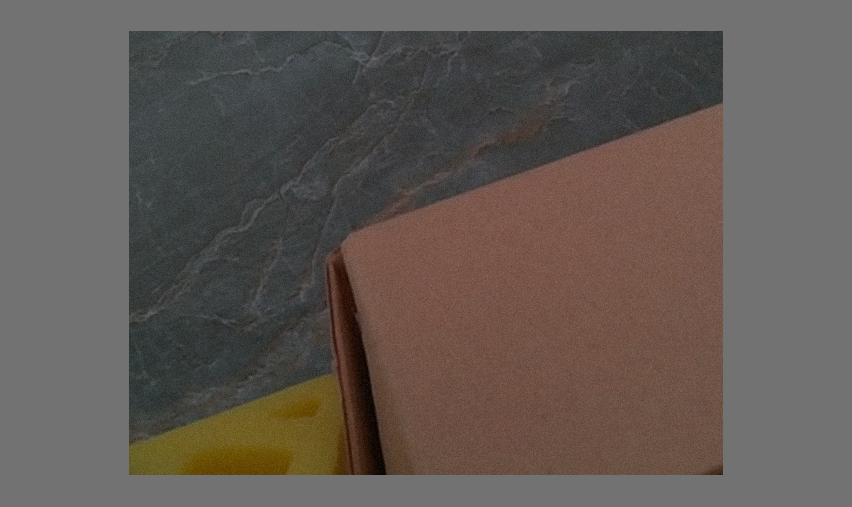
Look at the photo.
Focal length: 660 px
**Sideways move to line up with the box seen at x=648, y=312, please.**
0.9 inches to the right.

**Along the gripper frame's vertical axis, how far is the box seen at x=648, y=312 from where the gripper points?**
1.2 inches up.

